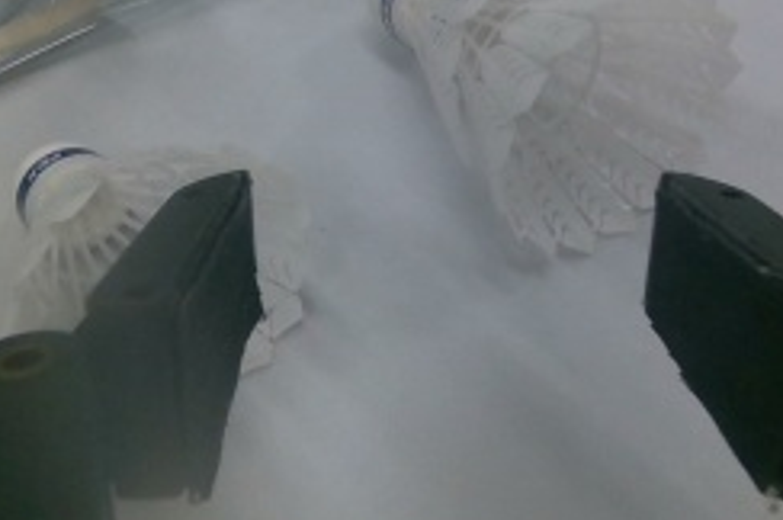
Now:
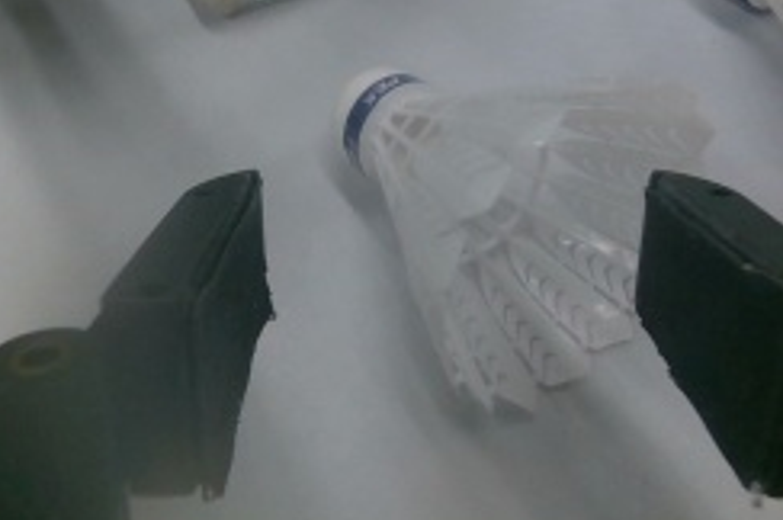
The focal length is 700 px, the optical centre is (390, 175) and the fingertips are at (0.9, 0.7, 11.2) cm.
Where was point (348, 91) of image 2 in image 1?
[20, 169]
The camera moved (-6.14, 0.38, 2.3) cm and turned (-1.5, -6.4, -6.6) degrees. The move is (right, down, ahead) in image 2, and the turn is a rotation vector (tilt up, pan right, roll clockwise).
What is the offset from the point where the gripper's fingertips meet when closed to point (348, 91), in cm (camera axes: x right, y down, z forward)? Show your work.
Same point in image 1: (20, 169)
Lens distortion: small
With the camera's turn undone = (20, 169) rotated by (1.5, 6.4, 6.6) degrees = (118, 115)
Shift in x = 118 - 348 = -230 px
Pixels from centre = 118 - 390 = -272 px
Depth = (focal length * move right - pixels from centre * move ahead) / shift = (700 * (-6.14) - (-272) * 2.3) / (-230) = (-4298 - (-625.6)) / (-230) = -3672.4 / (-230) = 16.0 cm
Right of the camera = (x - centre x) * depth / focal length = (348 - 390) * 16.0 / 700 = -1.0 cm
Down from the camera = (y - centre y) * depth / focal length = (91 - 175) * 16.0 / 700 = -1.9 cm
From the fingertips = (right, down, depth) - fingertips = (-1.0, -1.9, 16.0) - (0.9, 0.7, 11.2) = (-1.9, -2.6, 4.8) cm
Between the fingers? no
